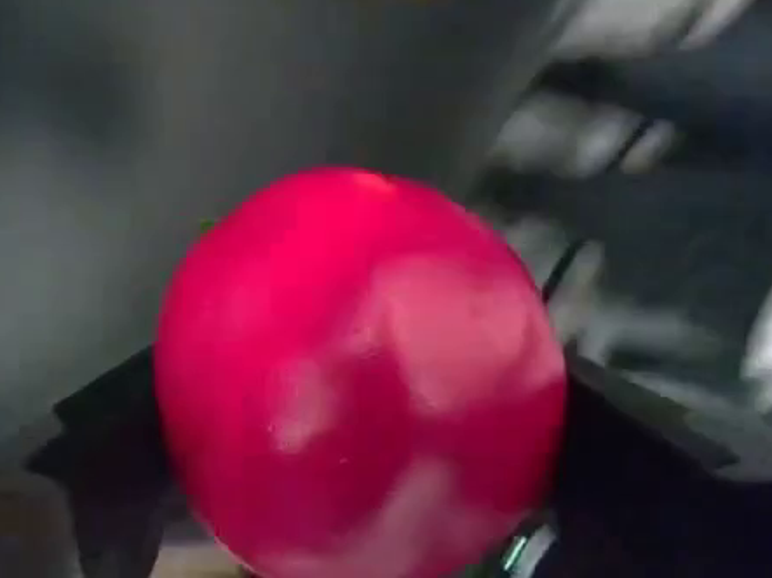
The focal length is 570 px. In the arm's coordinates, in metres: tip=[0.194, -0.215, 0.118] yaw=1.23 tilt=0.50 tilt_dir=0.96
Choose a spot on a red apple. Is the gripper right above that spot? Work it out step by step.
Red apple: at (359, 369)
Going straight down, the gripper lands at: (166, 180)
Offset right in the image: about -0.021 m (as if seen from straight overhead; perspective puts the point's pixel right of the landing spot)
Offset up in the image: about 0.029 m (as if seen from straight overhead; perspective puts the point's pixel below the landing spot)
Image right, in the arm's axes = (cos(yaw), sin(yaw)) = (cos(1.23), sin(1.23)) = (0.334, 0.942)
Image up, in the arm's axes = (-sin(yaw), cos(yaw)) = (-0.942, 0.334)
Move = offset right * image right + offset up * image up = -0.021 * (0.334, 0.942) + 0.029 * (-0.942, 0.334) = (-0.034, -0.010) m
New position = tip + move = (0.194, -0.215) + (-0.034, -0.010) = (0.160, -0.225) m
Distance to move = sqrt((-0.034)^2 + (-0.010)^2) = 0.035 m
Lined up (within 0.02 m)? 0.035 >= 0.02, so no
